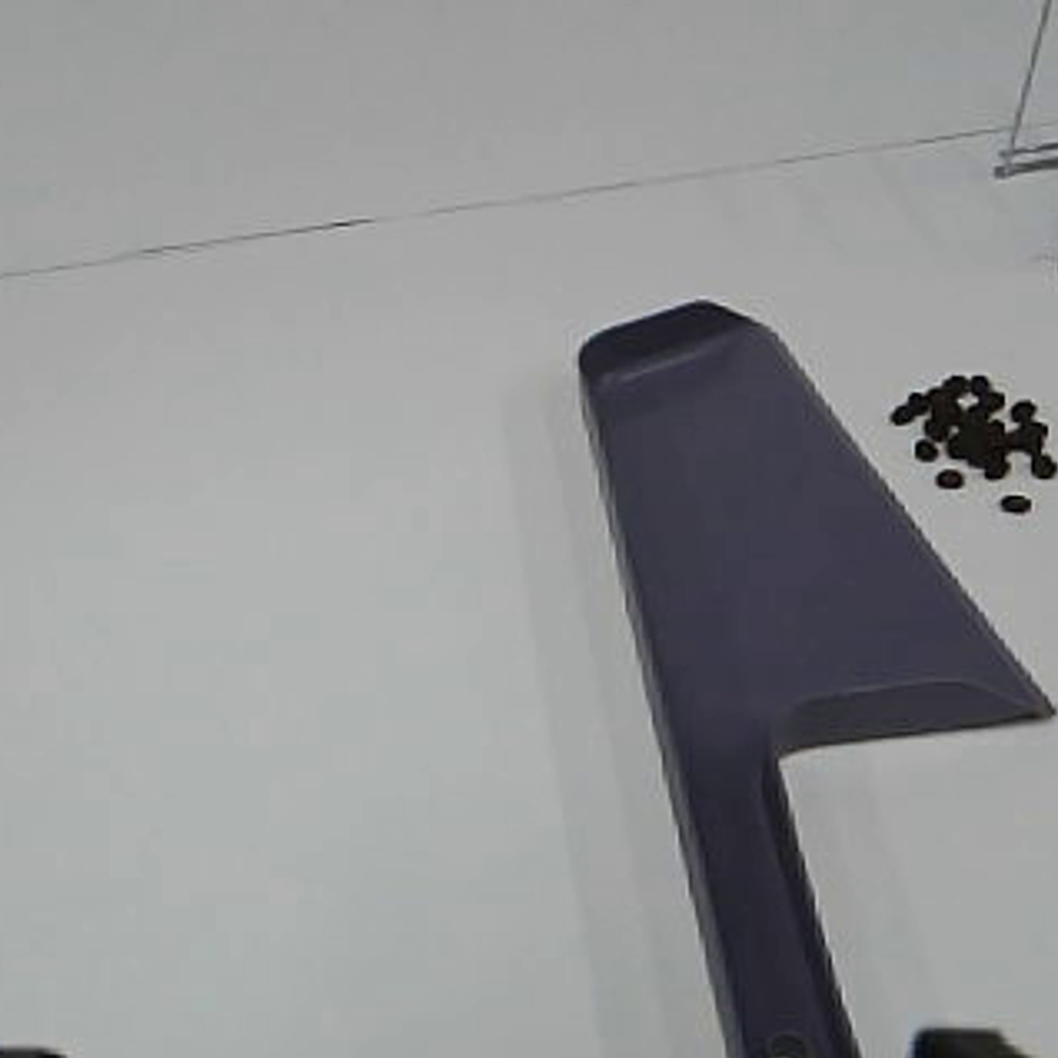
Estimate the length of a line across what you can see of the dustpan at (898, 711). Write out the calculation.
Physical span ≈ 11.4 cm
Edges: (664, 764), (1031, 682)
Apparent span = √((1031 - 664)² + (764 - 682)²) = 376 px
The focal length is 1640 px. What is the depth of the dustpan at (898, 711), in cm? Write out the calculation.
Distance from the camera = focal length × physical span / apparent span = 1640 × 11.4 / 376 = 49.7 cm
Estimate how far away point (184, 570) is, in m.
0.55
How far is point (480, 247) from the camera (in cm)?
66.1
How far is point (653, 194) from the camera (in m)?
0.68
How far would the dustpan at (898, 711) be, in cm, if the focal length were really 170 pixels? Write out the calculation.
Distance from the camera = focal length × physical span / apparent span = 170 × 11.4 / 376 = 5.2 cm
